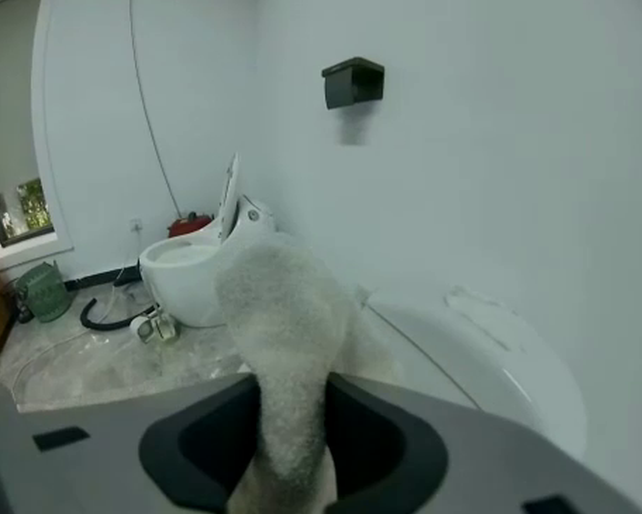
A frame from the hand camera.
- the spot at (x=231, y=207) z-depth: 31 in
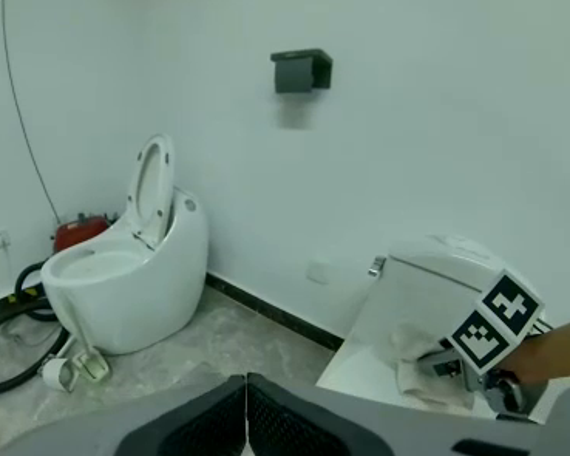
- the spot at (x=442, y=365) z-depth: 11 in
